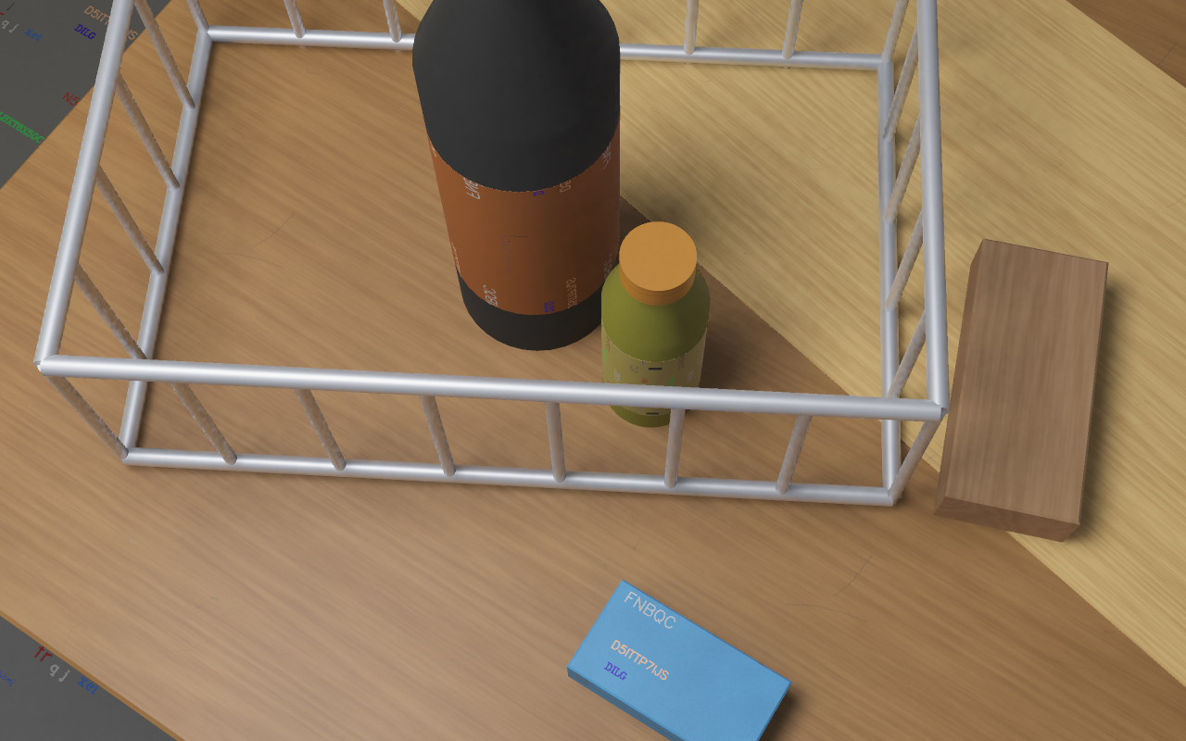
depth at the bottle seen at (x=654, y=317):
59.9 cm.
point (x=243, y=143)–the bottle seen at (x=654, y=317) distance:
27.0 cm.
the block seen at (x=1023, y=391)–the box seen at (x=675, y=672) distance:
19.8 cm.
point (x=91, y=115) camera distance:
62.9 cm.
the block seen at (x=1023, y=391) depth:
66.8 cm.
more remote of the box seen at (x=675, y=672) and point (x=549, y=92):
The box seen at (x=675, y=672).
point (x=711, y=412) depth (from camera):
69.8 cm.
